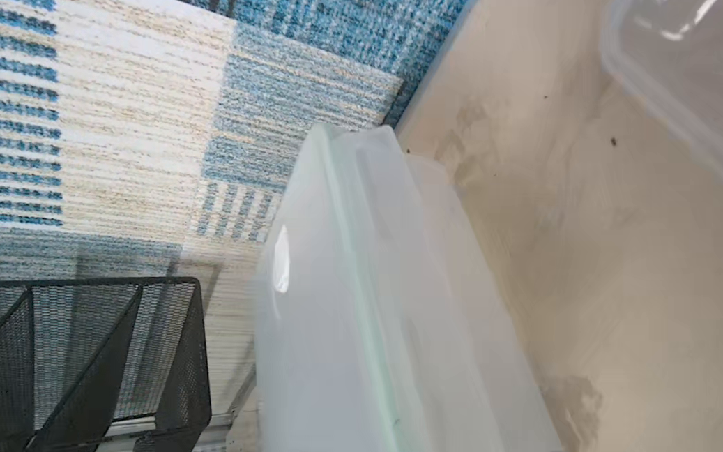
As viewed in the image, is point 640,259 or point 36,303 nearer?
point 640,259

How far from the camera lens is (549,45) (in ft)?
0.62

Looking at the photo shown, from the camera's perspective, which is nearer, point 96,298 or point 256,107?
point 256,107

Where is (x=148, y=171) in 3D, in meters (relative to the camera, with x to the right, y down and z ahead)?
(-0.152, -0.038, 0.377)

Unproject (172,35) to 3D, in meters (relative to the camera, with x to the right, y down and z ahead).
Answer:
(-0.106, -0.104, 0.296)

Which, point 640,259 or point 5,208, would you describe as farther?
point 5,208

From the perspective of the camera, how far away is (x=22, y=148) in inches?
13.64

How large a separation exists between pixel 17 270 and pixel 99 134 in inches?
6.76

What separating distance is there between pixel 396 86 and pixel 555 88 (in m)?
0.16

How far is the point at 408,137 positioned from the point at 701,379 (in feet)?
0.69

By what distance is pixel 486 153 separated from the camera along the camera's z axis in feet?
0.73

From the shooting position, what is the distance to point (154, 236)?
0.43 metres

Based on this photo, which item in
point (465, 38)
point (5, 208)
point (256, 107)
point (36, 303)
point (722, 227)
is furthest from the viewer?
point (36, 303)

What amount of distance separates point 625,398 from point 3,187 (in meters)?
0.41

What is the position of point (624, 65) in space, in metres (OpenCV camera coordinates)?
(0.095, -0.054, 0.155)

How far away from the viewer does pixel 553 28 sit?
0.19m

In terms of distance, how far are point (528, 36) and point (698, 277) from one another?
4.90 inches

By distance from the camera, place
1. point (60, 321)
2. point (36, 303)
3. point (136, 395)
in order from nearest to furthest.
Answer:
point (36, 303) → point (60, 321) → point (136, 395)

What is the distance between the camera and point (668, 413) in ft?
0.43

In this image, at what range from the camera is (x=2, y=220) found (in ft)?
1.30

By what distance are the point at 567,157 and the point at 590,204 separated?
0.02 metres

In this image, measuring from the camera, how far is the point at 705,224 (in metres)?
0.12

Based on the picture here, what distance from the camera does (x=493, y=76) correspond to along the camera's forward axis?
8.78 inches
